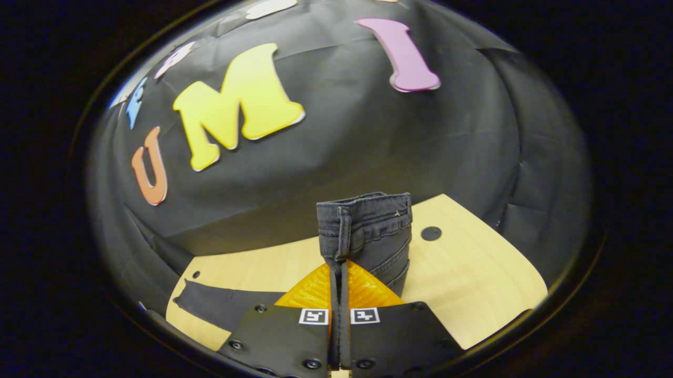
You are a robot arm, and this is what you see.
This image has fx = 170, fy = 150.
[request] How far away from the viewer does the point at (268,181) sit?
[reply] 15.9 in.
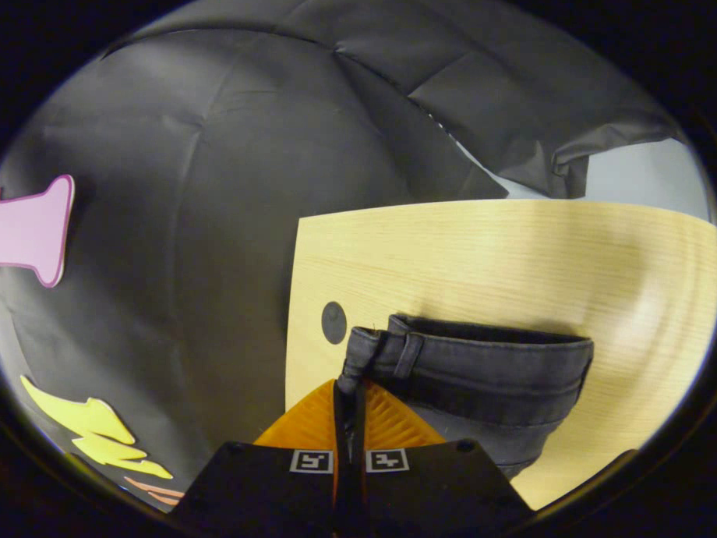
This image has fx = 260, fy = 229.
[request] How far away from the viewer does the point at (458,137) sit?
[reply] 23.1 in.
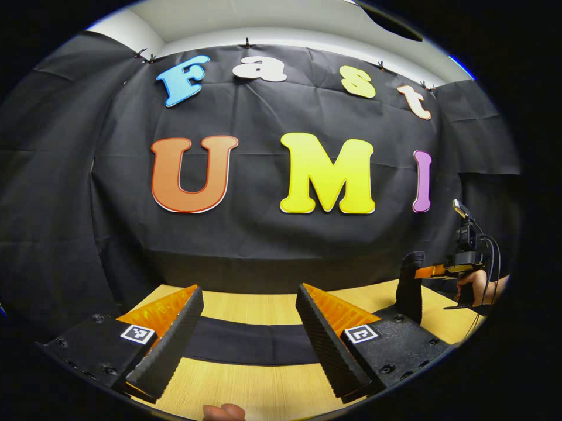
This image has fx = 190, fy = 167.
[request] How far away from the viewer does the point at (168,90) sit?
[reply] 17.8 in.
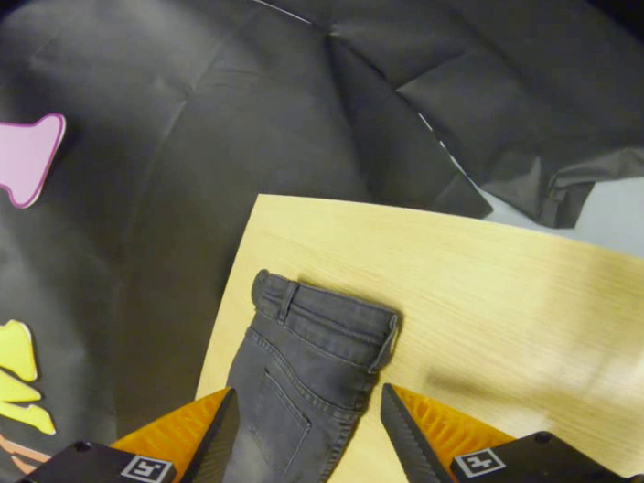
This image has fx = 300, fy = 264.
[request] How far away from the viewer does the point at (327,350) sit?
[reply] 8.8 in.
